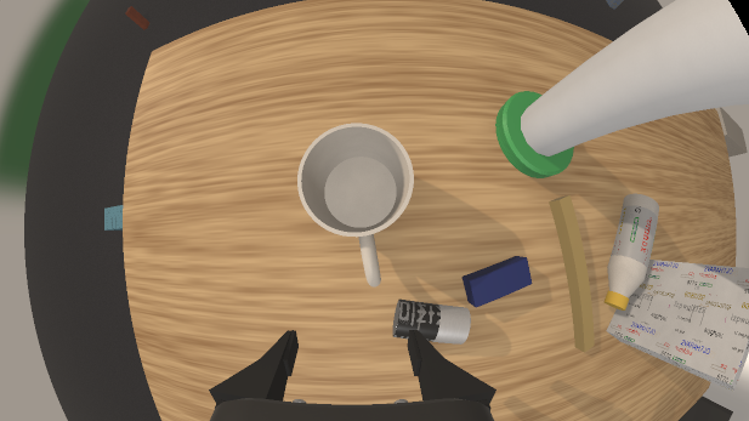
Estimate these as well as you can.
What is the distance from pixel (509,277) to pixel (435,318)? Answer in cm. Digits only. 7.5
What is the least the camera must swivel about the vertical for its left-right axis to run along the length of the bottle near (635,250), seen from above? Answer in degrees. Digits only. 66
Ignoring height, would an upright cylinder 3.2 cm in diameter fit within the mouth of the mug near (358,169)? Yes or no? Yes
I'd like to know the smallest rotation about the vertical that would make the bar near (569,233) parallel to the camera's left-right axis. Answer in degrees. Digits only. 71
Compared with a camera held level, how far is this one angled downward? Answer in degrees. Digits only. 85
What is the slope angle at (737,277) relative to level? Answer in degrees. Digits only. 90
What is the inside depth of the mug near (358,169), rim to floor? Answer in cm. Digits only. 5.8
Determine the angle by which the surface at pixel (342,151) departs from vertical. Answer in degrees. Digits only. 6
